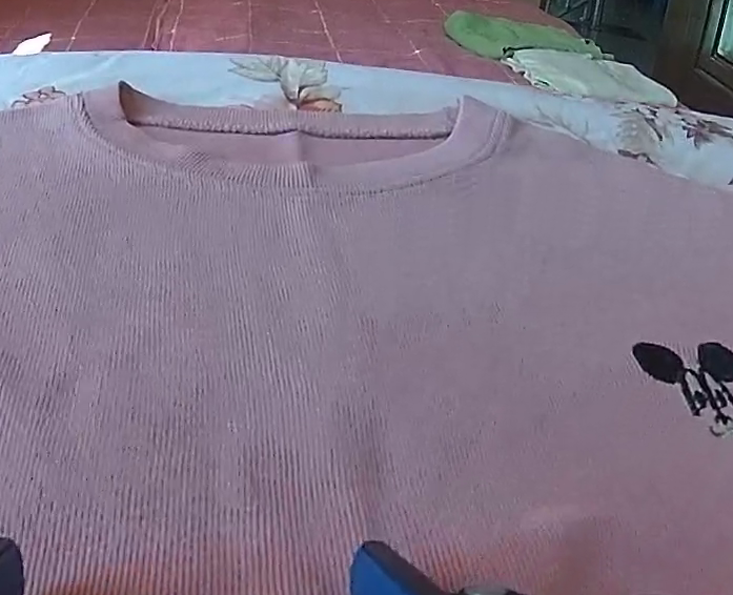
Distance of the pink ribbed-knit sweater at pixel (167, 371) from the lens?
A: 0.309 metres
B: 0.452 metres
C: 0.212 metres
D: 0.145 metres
C
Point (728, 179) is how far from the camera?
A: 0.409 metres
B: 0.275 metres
A
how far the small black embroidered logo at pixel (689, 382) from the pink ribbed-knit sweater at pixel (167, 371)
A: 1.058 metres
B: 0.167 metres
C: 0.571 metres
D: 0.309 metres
B
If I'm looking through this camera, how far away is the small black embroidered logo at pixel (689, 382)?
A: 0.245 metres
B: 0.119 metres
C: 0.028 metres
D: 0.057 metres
A
